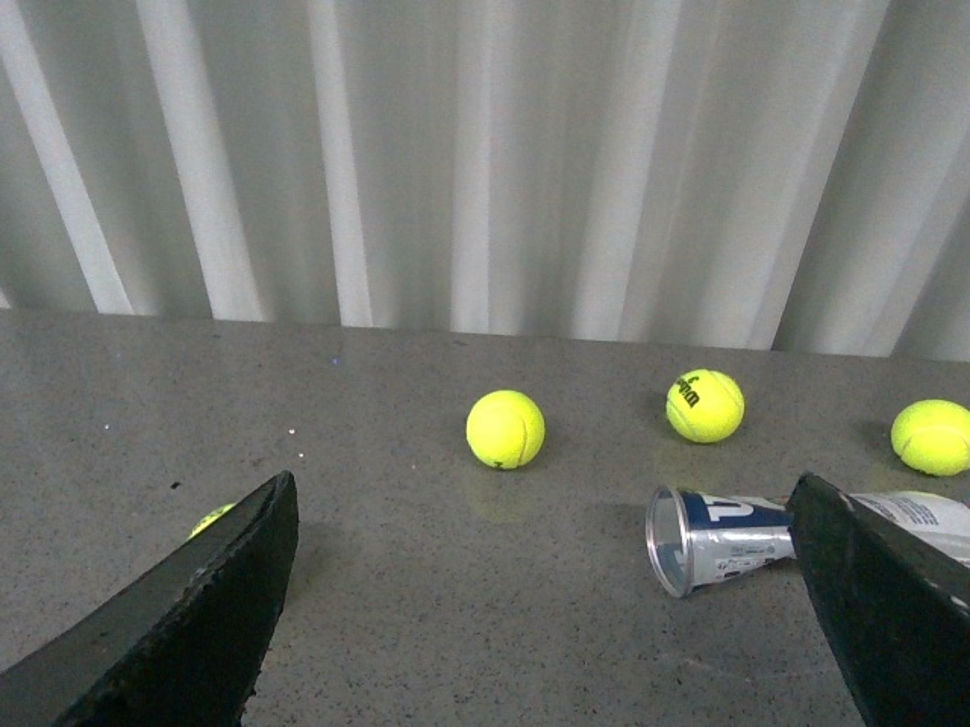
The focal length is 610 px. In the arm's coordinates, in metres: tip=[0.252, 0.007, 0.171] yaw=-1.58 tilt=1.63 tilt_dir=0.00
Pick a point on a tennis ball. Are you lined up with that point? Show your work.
Tennis ball: at (506, 424)
Spot straight below the gripper: below the image
Offset right in the image ≈ 0.015 m
Offset up in the image ≈ 0.346 m
Image right, in the arm's axes = (cos(yaw), sin(yaw)) = (cos(-1.58), sin(-1.58)) = (-0.009, -1.000)
Image up, in the arm's axes = (-sin(yaw), cos(yaw)) = (1.000, -0.009)
Move = offset right * image right + offset up * image up = 0.015 * (-0.009, -1.000) + 0.346 * (1.000, -0.009) = (0.346, -0.018) m
Target = tip + move = (0.252, 0.007) + (0.346, -0.018) = (0.598, -0.011) m
Length of the move = sqrt(0.346^2 + (-0.018)^2) = 0.346 m
Lined up (within 0.02 m)? 0.346 >= 0.02, so no
